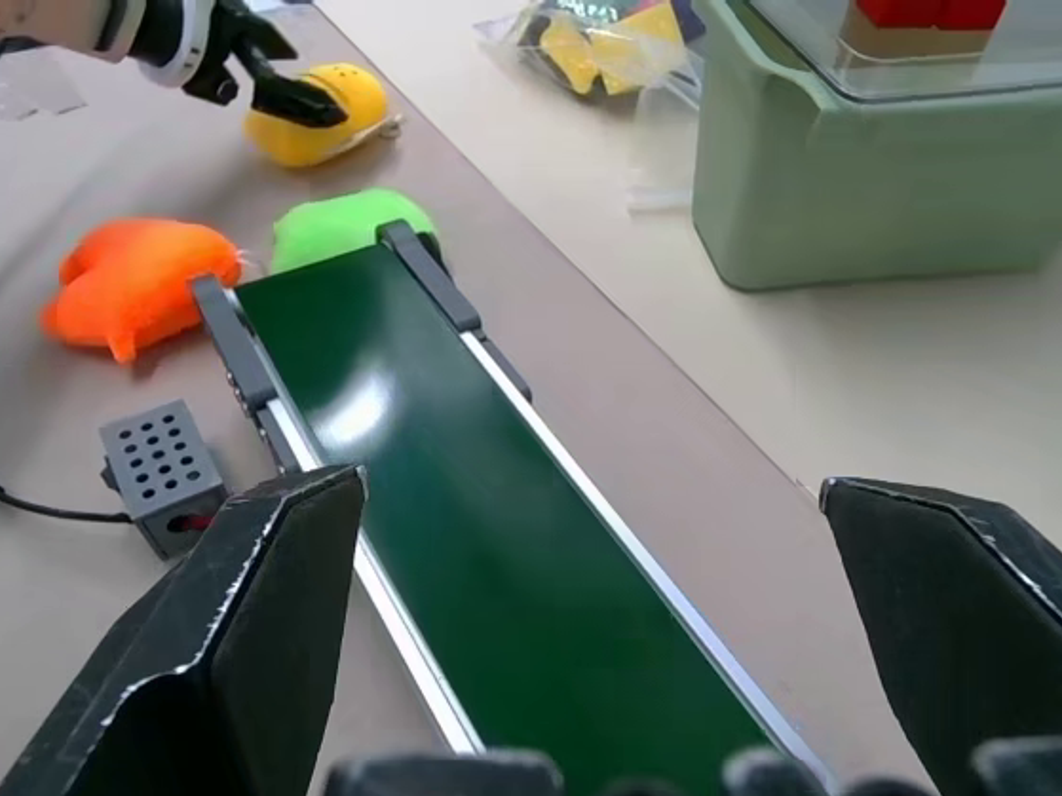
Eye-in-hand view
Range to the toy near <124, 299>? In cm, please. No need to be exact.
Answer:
39 cm
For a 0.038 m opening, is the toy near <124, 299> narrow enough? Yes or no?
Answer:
no
